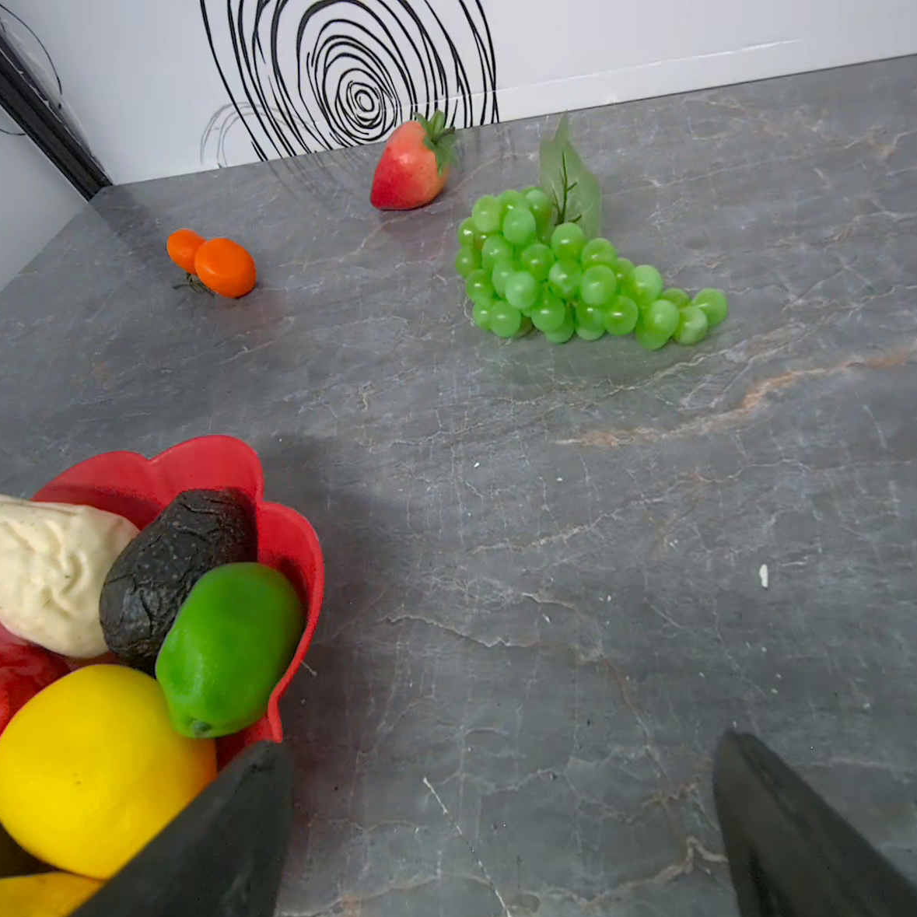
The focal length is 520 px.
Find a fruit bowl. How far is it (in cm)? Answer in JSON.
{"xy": [131, 484], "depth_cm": 28.0}
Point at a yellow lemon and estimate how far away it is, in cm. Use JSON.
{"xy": [95, 772], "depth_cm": 17.8}
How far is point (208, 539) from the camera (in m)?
0.236
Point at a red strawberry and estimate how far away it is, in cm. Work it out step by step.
Pixel: (411, 169)
Opposite edges: (383, 153), (449, 170)
Apparent span = sqrt((449 - 383)**2 + (170 - 153)**2) = 68 px
Actual span ~ 5.1 cm
Distance = focal length * actual span / apparent span = 520 * 5.1 / 68 = 39.0 cm
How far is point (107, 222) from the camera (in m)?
0.604
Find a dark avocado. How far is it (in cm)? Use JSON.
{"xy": [199, 536], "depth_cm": 23.5}
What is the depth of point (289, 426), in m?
0.335
